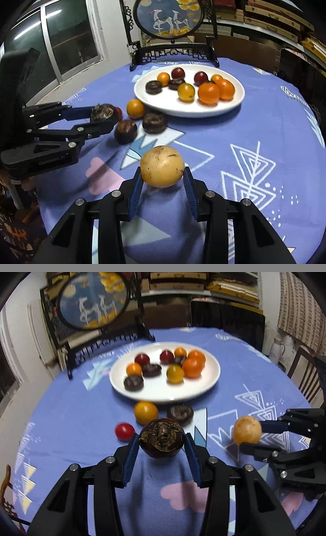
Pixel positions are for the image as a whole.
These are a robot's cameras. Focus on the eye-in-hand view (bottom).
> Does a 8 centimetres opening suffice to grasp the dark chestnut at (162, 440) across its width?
yes
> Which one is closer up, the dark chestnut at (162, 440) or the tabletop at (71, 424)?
the dark chestnut
